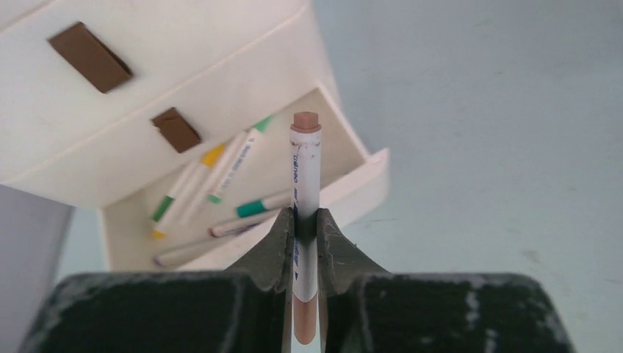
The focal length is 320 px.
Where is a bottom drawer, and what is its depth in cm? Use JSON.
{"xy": [347, 198], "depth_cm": 25.0}
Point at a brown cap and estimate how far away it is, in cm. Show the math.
Position in the image: (305, 125)
Endpoints: (293, 122), (317, 122)
Size in the image = 317 - 293 = 24 px
Physical size: about 1.0 cm
Distance from the camera = focal length * physical size / size in the image = 320 * 1.0 / 24 = 13.3 cm
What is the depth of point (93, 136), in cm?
22.0
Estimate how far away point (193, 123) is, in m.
0.249
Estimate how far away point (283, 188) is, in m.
0.330
